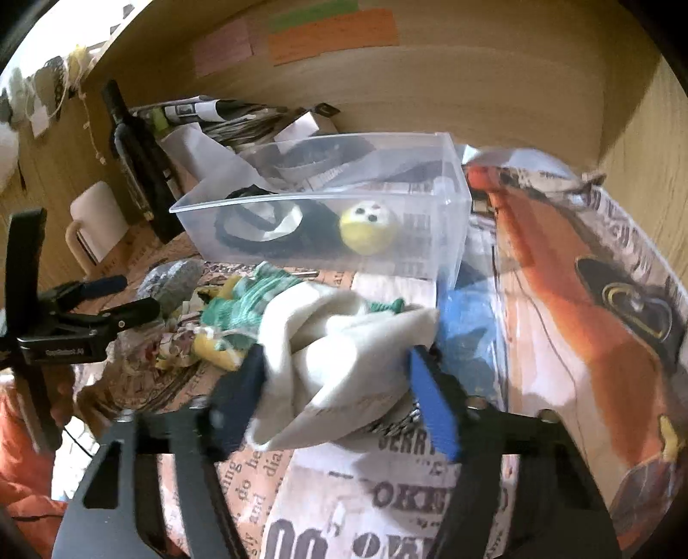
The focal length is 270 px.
* **pixel (179,286) or the blue cloth near (467,327) in front:** The blue cloth near (467,327).
* **camera depth of the white cloth near (340,352):** 98 mm.
* **range to pixel (123,199):** 324 mm.
* **pixel (391,152) z-depth:** 280 mm.
* **farthest of pixel (394,66) and the yellow ball toy near (368,229):** Pixel (394,66).
